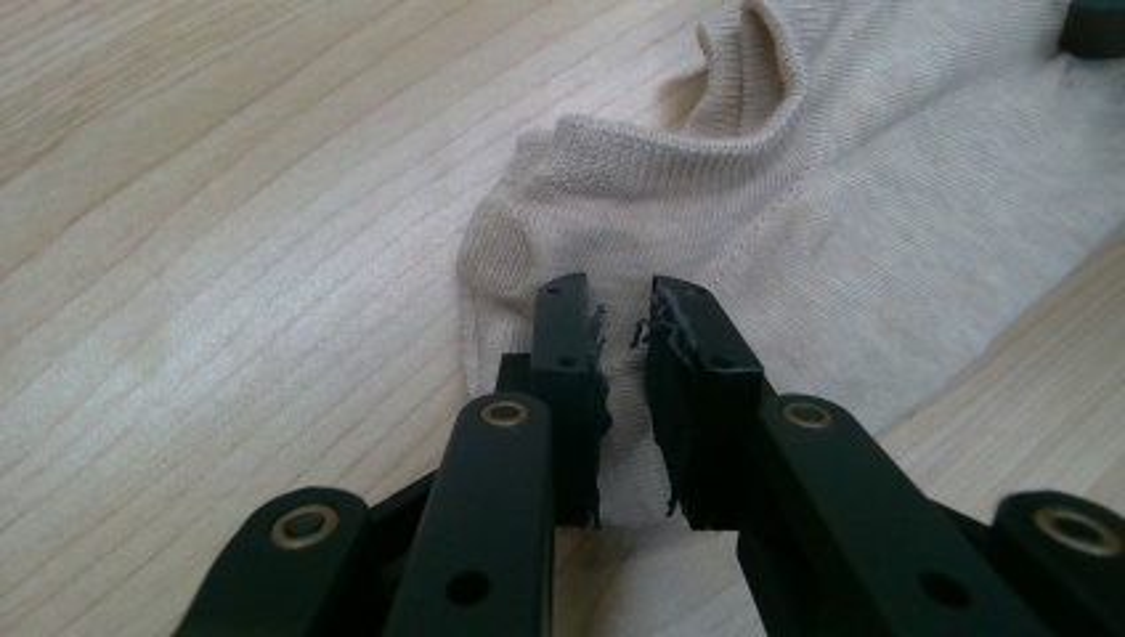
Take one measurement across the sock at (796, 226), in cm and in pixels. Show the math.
Real size ≈ 8.2 cm
Opposite edges: (695, 71), (913, 404)
Apparent size = √((913 − 695)² + (404 − 71)²) = 398 px
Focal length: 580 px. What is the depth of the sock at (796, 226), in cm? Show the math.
Distance = focal length × real size ÷ apparent size = 580 × 8.2 ÷ 398 = 11.9 cm
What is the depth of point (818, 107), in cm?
11.0
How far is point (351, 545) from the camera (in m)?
0.058
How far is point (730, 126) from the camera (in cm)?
10.9
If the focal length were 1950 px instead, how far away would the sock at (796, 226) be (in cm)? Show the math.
Distance = focal length × real size ÷ apparent size = 1950 × 8.2 ÷ 398 = 40.2 cm
